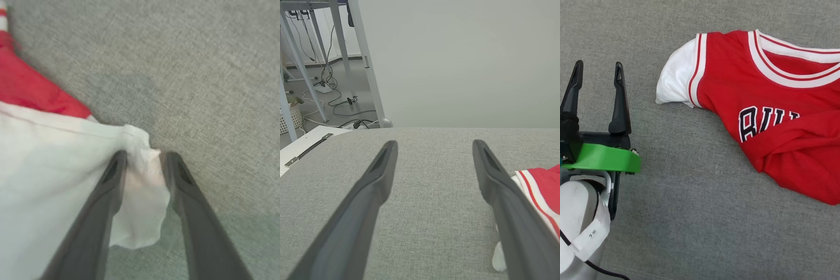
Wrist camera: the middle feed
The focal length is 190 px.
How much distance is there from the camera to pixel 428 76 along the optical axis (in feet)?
1.77

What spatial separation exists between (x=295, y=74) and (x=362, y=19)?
2437 mm

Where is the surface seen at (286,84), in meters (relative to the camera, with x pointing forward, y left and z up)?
(2.167, 1.532, 0.636)

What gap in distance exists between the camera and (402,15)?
0.47m

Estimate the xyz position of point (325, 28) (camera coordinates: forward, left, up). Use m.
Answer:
(2.369, 1.204, 1.425)

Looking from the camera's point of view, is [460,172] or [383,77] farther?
[383,77]

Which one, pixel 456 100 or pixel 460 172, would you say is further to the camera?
pixel 456 100

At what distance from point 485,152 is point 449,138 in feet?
0.79

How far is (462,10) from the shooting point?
1.391 feet

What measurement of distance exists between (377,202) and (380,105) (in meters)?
0.60

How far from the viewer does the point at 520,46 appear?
43.5 cm

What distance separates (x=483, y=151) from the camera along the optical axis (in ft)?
0.31

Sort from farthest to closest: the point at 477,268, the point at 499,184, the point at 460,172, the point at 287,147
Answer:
1. the point at 287,147
2. the point at 460,172
3. the point at 477,268
4. the point at 499,184

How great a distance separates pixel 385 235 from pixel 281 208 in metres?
0.16

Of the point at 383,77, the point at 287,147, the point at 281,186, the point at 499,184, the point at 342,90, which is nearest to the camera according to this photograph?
the point at 499,184

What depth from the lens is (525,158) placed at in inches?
10.17

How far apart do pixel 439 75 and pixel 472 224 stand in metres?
0.43

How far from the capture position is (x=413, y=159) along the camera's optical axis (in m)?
0.29

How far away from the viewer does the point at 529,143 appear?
0.29m

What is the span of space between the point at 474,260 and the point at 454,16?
0.48m

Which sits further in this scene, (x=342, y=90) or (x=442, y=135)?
(x=342, y=90)

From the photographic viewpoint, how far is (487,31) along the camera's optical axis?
1.430ft

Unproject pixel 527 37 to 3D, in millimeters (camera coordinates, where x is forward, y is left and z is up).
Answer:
(420, -251, 241)
